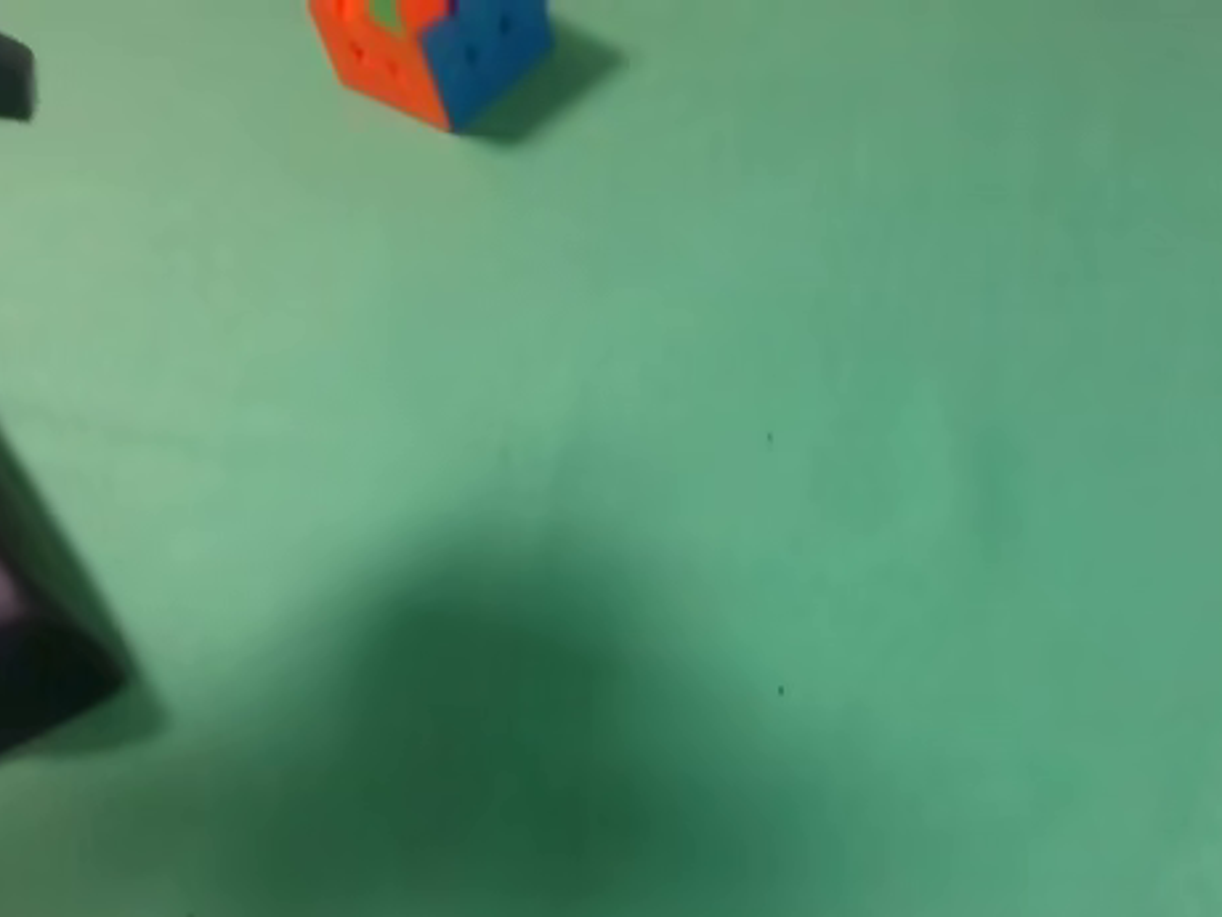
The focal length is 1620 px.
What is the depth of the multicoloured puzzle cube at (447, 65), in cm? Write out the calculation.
True span: about 6.9 cm
Edges: (333, 65), (535, 65)
Span in pixels = 535 - 333 = 202 px
Depth = focal length * true span / span in pixels = 1620 * 6.9 / 202 = 55.3 cm
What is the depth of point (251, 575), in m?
0.452
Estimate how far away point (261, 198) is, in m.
0.545
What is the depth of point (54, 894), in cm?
40.1
